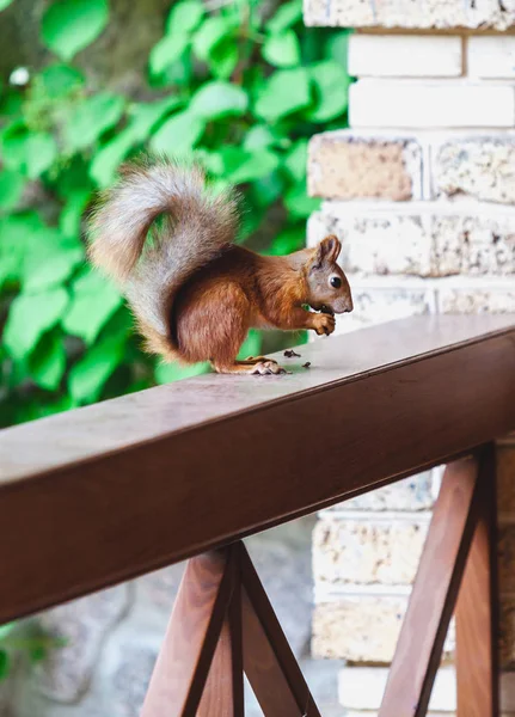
> How far off is the textured brick at pixel <361, 627> from whoever took this picture in feet? No need to be exact.
around 6 ft
> From the camera, how far is the red squirrel in feet? No need to be exact.
around 4 ft
